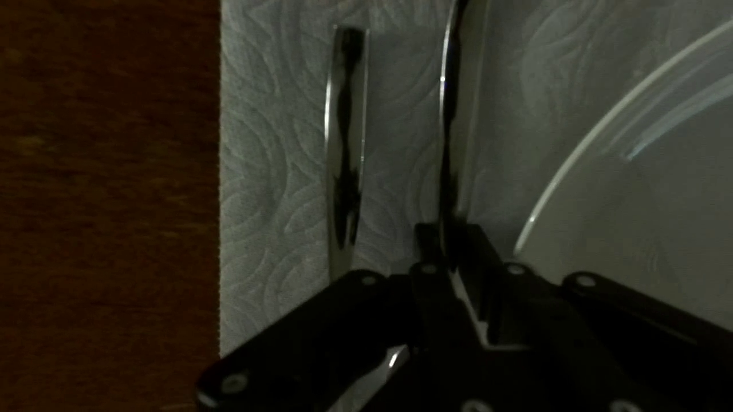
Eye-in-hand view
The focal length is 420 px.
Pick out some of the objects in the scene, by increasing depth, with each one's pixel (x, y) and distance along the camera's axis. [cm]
1. white paper towel: [555, 67]; 14.8 cm
2. clear glass bowl: [643, 202]; 17.4 cm

